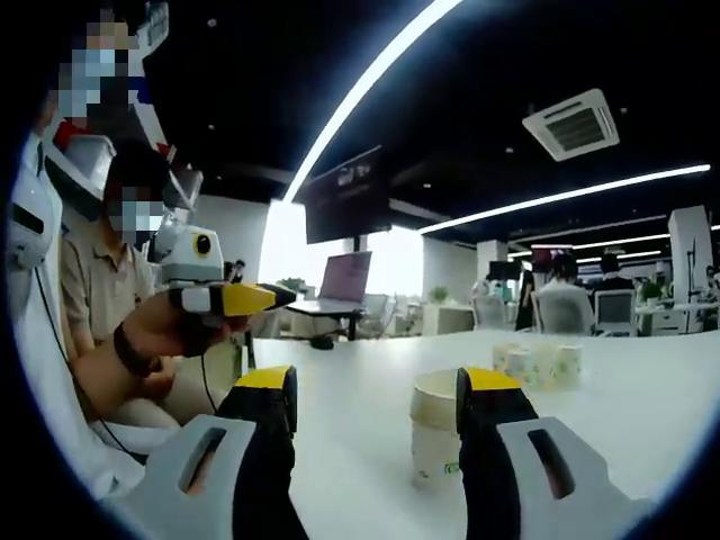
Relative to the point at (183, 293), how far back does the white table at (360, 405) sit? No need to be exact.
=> About 168 mm further away.
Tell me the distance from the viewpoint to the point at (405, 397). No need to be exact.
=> The camera is 371 mm from the point at (405, 397).
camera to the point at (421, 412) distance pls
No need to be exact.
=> That's 150 mm.
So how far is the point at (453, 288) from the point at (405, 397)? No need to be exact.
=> Close to 5963 mm.
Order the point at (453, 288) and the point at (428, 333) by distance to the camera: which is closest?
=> The point at (428, 333) is nearer.
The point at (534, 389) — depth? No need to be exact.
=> 324 mm.
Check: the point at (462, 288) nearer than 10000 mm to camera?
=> yes
